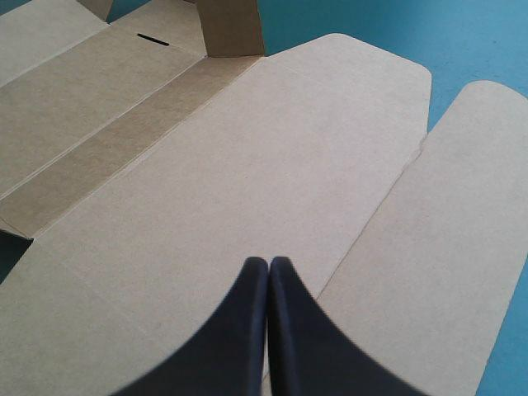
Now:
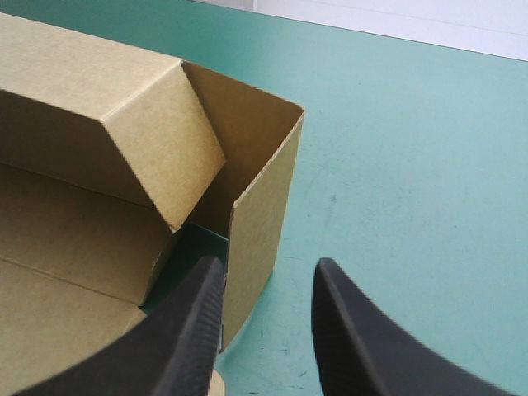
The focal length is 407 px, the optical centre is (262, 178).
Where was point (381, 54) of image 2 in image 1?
out of view
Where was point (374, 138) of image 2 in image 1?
out of view
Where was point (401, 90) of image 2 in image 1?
out of view
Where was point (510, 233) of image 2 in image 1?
out of view
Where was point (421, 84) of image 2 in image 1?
out of view
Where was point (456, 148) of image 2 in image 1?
out of view
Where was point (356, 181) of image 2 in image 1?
out of view
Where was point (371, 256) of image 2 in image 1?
out of view
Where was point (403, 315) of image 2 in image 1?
out of view
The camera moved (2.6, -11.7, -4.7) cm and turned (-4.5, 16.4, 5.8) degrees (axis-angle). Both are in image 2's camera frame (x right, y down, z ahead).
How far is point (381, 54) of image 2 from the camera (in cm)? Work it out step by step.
In image 1: out of view, so can't triangulate
Depth by eye ~ 63.8 cm
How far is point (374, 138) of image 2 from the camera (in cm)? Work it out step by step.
In image 1: out of view, so can't triangulate
Depth by eye ~ 52.1 cm
